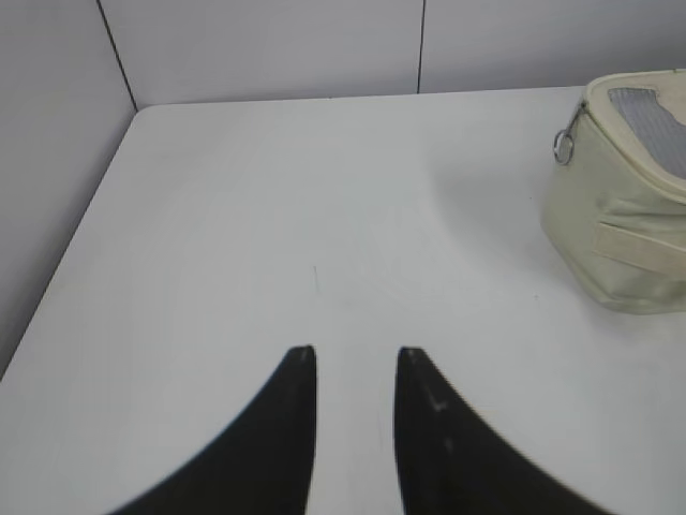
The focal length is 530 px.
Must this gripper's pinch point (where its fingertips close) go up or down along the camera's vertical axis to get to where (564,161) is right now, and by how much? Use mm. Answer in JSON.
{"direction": "up", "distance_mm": 102}

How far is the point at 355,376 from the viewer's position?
404 mm

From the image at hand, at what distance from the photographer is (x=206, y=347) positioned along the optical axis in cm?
43.0

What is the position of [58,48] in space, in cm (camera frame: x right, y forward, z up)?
(-29.0, 54.3, 19.5)

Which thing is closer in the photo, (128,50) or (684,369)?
(684,369)

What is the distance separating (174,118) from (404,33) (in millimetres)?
320

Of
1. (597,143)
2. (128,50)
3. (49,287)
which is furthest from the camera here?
(128,50)

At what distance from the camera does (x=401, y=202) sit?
0.555 m

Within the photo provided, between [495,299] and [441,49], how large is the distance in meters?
0.396

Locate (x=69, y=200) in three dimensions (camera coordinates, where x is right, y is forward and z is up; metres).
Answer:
(-0.287, 0.558, 0.042)

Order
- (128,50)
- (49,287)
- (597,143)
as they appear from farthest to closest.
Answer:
1. (128,50)
2. (49,287)
3. (597,143)

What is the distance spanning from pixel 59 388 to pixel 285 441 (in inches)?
15.72

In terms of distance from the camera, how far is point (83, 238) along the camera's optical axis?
53.6 cm

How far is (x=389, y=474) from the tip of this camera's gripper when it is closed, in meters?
0.259

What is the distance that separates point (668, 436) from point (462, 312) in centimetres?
16.3

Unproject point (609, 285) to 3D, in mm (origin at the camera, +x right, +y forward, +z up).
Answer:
(210, 419, -36)

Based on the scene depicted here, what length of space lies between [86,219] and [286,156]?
0.745ft

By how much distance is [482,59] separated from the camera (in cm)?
72.2

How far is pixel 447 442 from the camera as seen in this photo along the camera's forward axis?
7.9cm

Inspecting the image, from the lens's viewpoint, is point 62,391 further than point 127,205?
No

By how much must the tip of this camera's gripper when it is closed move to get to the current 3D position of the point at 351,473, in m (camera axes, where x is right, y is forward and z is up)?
(0.003, 0.230, -0.119)

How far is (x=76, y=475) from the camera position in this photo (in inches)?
14.12

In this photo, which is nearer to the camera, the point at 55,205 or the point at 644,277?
the point at 644,277

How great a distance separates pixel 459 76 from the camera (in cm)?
73.7

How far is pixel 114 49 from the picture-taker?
66.9cm

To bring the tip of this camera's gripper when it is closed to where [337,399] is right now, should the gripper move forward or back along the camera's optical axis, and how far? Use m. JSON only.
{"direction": "forward", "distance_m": 0.270}

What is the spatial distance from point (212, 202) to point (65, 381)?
0.228 metres
